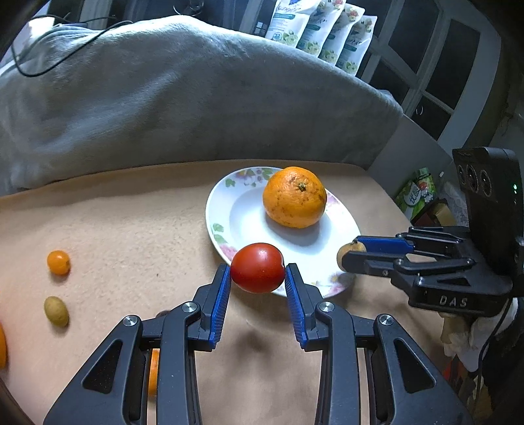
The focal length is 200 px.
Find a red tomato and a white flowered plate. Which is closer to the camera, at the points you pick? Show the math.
Red tomato: at (258, 267), depth ≈ 10.8 cm
White flowered plate: at (229, 209), depth ≈ 21.0 cm
Comparison: 10.8 < 21.0
Answer: red tomato
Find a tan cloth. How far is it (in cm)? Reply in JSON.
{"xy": [130, 235], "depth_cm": 17.2}
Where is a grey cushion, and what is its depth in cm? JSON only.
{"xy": [163, 97], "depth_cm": 15.9}
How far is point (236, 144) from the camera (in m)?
0.25
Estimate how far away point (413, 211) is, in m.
0.59
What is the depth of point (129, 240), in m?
0.17
